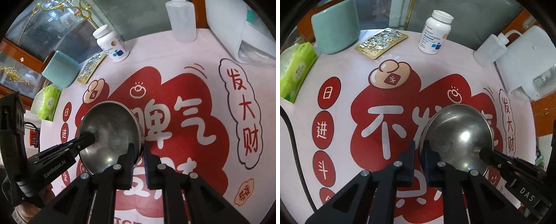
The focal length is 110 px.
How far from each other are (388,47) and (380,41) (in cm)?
3.1

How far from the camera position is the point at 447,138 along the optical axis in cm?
13.4

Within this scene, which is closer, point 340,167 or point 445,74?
point 340,167

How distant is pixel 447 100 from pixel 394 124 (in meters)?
0.105

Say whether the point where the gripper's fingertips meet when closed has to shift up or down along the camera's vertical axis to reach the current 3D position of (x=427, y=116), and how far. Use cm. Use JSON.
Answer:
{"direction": "up", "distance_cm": 3.6}

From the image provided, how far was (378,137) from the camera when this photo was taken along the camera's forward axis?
0.145 m

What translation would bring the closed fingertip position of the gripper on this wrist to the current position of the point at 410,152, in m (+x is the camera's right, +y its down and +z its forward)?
(-0.006, -0.001, -0.034)

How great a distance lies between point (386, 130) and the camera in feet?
0.493

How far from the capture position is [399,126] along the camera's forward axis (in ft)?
0.513

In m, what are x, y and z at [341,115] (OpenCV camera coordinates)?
(-0.120, -0.002, 0.138)

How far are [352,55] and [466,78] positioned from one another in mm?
258

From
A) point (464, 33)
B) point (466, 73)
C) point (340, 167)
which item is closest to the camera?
point (340, 167)

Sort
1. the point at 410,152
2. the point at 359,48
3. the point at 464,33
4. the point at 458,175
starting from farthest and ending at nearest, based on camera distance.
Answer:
the point at 464,33, the point at 359,48, the point at 410,152, the point at 458,175

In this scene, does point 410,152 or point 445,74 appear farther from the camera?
point 445,74

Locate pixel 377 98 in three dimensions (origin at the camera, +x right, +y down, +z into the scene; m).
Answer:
(-0.063, -0.029, 0.158)

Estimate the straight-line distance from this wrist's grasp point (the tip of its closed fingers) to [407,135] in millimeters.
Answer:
30

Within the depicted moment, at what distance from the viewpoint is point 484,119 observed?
0.425ft

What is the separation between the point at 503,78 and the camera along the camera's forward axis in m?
0.251

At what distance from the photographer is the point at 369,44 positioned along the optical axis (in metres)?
0.174

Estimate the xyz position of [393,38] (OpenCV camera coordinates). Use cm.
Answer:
(-5.5, -17.9, 19.0)

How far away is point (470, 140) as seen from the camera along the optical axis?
5.40 inches

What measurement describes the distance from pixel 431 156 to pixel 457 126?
2.69 inches

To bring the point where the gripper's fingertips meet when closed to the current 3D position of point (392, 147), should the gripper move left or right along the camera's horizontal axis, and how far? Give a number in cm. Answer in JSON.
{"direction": "left", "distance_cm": 3.6}

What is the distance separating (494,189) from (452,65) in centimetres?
24.3

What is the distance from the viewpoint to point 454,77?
20.7cm

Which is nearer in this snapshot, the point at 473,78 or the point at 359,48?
the point at 359,48

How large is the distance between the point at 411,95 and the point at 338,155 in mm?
155
